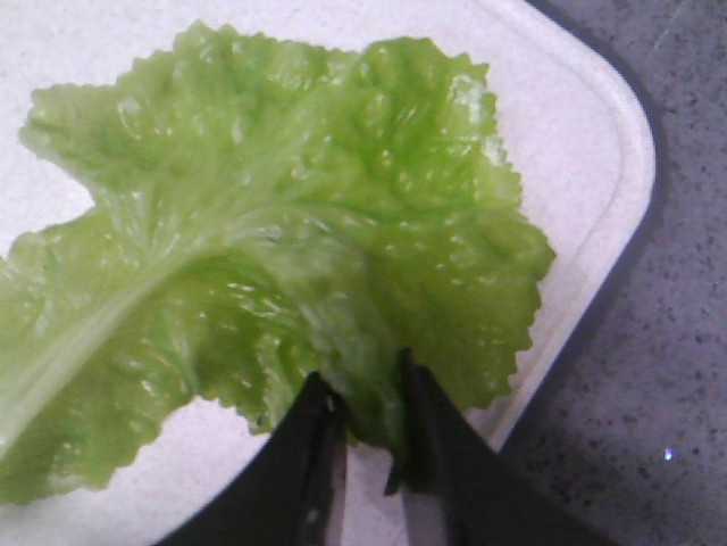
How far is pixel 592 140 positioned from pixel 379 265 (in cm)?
7.9

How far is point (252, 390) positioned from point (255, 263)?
29 millimetres

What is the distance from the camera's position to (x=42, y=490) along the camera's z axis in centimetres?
11.8

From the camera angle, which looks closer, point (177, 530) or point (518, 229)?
point (177, 530)

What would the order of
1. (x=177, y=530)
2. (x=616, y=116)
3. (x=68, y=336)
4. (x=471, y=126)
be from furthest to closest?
(x=616, y=116) > (x=471, y=126) > (x=68, y=336) > (x=177, y=530)

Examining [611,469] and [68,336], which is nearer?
[68,336]

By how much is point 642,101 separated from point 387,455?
0.126m

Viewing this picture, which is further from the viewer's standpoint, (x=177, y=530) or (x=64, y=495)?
(x=64, y=495)

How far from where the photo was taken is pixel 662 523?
0.147 metres

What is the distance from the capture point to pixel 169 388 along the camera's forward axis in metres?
0.124

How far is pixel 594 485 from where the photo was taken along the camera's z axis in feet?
0.480

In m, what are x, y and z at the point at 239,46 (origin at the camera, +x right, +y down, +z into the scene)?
(-0.031, -0.054, 0.143)

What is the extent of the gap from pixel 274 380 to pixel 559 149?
100 mm

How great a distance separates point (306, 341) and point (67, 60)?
94 millimetres

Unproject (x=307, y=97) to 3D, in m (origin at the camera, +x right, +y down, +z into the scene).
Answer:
(-0.013, -0.040, 0.138)

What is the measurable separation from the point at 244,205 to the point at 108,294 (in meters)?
0.034

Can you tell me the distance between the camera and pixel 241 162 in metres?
0.131

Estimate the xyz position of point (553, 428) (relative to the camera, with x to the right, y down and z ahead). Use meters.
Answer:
(0.051, 0.044, 0.148)

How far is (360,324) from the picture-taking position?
0.111 meters

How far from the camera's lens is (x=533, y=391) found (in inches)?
5.59

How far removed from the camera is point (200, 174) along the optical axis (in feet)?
0.424

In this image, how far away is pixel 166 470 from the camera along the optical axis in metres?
0.127

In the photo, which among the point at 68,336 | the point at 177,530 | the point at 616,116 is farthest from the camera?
the point at 616,116
